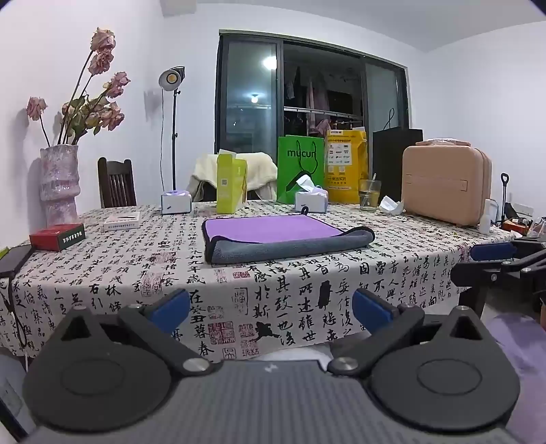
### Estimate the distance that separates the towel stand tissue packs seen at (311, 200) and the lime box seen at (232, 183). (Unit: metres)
Best guess: 0.249 metres.

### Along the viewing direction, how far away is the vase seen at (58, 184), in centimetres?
The vase seen at (58, 184) sits about 50.0 centimetres away.

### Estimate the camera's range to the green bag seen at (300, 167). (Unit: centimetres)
Around 98.2 centimetres.

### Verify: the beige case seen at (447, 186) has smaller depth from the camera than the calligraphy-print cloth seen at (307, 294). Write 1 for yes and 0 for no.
0

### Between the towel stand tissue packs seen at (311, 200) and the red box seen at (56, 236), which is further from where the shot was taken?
It's the towel stand tissue packs.

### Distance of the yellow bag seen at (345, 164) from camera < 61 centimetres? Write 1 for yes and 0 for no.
0

